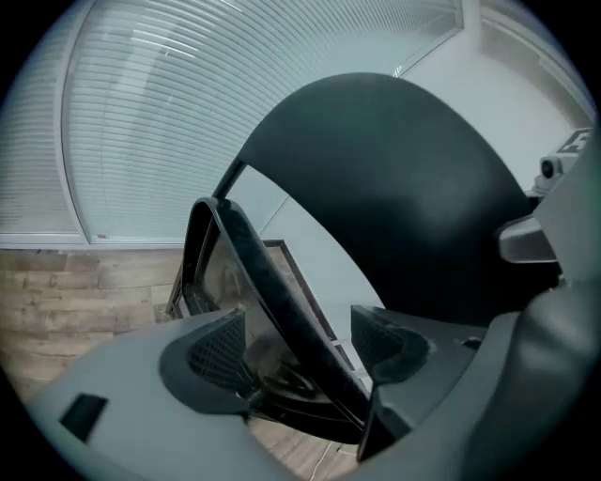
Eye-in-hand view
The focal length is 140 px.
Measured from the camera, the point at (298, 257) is 48.5 inches away.
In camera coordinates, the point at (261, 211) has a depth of 36.0 inches.
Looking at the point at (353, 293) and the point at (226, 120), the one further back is the point at (353, 293).
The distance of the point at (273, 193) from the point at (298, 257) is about 24.0 inches.
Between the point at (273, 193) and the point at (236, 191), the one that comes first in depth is the point at (236, 191).
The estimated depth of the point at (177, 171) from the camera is 17.1 inches.
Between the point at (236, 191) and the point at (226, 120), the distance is 13.7 inches.
